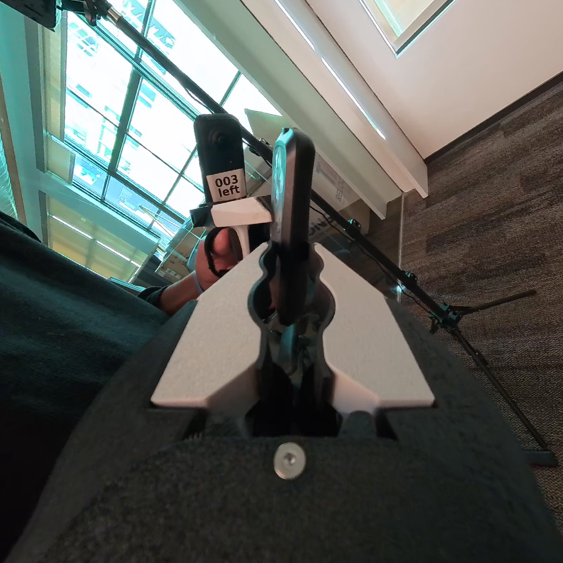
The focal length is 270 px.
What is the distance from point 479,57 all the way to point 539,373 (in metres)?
1.745

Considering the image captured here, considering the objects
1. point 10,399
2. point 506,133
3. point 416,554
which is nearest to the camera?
point 416,554

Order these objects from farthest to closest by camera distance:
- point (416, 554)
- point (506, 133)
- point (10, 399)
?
point (506, 133)
point (10, 399)
point (416, 554)

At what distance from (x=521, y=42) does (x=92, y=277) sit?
2.280 meters

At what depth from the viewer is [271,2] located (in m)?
1.292

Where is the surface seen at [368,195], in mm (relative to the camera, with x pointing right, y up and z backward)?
(676, 668, -2026)

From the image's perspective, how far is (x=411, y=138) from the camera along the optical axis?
192.4 centimetres

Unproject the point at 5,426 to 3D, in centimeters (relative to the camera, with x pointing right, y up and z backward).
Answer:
(-15.1, -7.9, -15.9)

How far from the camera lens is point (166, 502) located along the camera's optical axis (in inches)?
1.84

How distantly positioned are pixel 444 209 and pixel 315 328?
116.7 cm

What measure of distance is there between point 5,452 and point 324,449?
0.631ft

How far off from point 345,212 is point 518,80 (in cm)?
124.9

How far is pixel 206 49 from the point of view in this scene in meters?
1.981

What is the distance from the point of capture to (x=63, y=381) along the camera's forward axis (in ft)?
0.626

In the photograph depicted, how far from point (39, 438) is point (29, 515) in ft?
0.122

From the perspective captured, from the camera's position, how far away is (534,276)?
106.3cm

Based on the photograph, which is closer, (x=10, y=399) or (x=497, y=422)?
(x=497, y=422)

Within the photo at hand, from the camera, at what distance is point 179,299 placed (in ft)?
1.000

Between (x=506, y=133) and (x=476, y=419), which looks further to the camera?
(x=506, y=133)

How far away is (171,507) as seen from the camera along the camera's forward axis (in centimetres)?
4.6

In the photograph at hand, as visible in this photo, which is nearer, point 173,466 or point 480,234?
point 173,466

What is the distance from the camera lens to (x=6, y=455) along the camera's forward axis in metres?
0.153

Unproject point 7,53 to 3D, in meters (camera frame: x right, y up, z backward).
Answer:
(-2.257, 1.901, -2.306)
